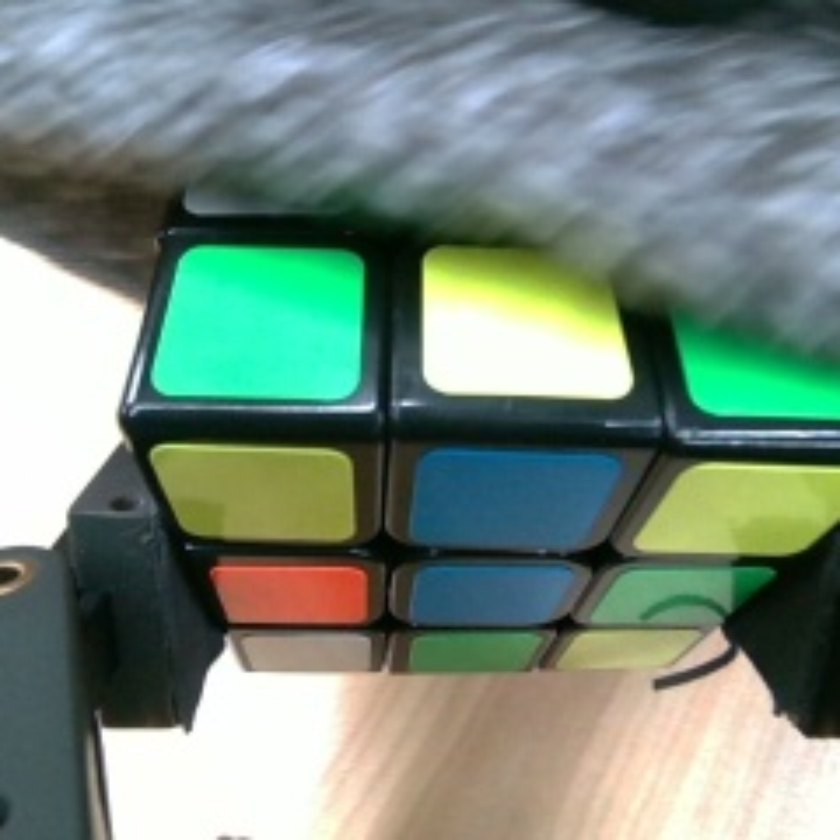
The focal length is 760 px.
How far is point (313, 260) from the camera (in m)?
0.066
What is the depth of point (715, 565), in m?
0.077
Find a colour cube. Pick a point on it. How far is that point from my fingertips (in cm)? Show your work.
Where the fingertips would meet: pixel (449, 463), depth ≈ 11.2 cm
Colour cube: pixel (491, 477), depth ≈ 6.4 cm
Forward = object depth − fingertip depth = 6.4 − 11.2 = -4.8 cm
Right of the fingertips ≈ -0.1 cm
Down from the fingertips ≈ -0.2 cm
Distance = √(forward² + right² + down²) = √((-4.8)² + (-0.1)² + (-0.2)²) = 4.8 cm
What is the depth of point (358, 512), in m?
0.069
